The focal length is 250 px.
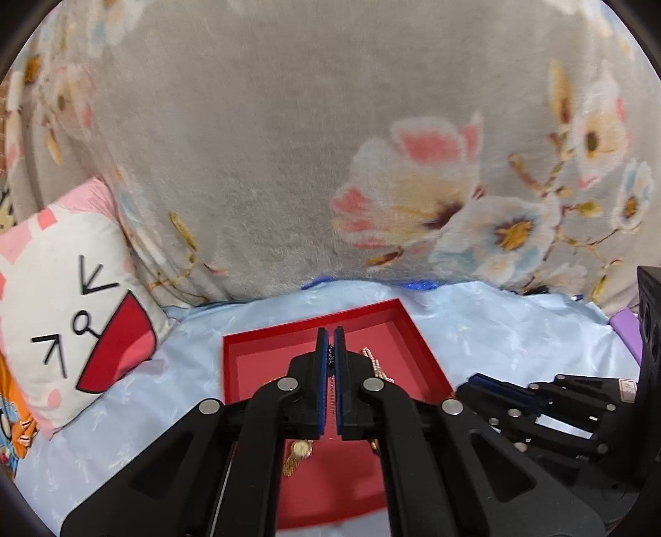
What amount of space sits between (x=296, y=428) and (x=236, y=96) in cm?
27.8

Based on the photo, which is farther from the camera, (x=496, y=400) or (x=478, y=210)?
(x=478, y=210)

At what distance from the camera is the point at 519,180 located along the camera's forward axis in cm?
23.7

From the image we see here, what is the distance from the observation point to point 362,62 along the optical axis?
176 millimetres

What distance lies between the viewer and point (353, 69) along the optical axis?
182 mm

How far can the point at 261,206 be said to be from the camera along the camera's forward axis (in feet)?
0.984

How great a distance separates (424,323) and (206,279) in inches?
13.96

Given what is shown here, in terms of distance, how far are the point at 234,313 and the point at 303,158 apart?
0.864 ft

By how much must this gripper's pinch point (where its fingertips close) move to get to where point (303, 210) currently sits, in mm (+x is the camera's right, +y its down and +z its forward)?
(-33, -106, 172)

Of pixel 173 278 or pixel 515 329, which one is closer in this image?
pixel 515 329

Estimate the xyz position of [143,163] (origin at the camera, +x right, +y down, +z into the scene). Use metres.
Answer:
(-0.252, -0.141, 0.252)

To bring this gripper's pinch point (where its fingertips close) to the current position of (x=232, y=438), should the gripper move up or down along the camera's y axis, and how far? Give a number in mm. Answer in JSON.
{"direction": "down", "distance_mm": 18}

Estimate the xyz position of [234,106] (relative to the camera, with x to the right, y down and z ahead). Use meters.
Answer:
(-0.100, -0.168, 0.212)

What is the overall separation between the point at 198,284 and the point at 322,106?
345mm

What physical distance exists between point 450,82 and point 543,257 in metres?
0.328

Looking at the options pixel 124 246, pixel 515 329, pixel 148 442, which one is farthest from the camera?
pixel 124 246

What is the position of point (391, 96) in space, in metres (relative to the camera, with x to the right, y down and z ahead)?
(0.058, -0.164, 0.197)

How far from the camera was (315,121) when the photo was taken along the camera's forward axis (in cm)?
22.4

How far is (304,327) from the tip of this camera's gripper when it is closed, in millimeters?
202

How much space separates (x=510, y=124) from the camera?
0.192m

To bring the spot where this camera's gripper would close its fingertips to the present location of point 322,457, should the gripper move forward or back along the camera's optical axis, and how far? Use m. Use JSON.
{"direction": "forward", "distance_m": 0.091}

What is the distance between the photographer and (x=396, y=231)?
0.315 metres

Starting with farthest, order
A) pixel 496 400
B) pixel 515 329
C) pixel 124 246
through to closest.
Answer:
pixel 124 246 > pixel 515 329 > pixel 496 400

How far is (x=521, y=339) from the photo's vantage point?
0.296m

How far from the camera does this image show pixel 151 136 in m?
0.226

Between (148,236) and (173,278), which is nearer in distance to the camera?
(148,236)

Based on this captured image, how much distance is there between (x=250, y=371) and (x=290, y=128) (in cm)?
29.9
